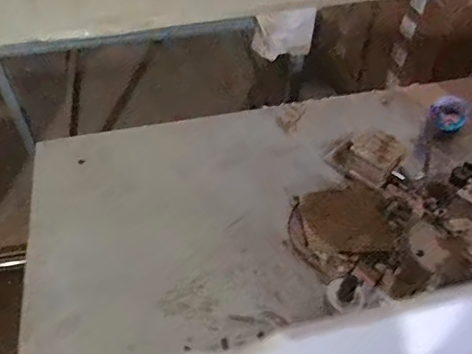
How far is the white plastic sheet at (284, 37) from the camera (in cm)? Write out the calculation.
Opposite edges: (253, 34), (313, 34)
Actual span ≈ 18.6 cm
Span in pixels = 313 − 253 = 60 px
Focal length ≈ 470 px
Distance from the camera = focal length × actual span ÷ span in pixels = 470 × 18.6 ÷ 60 = 145.7 cm
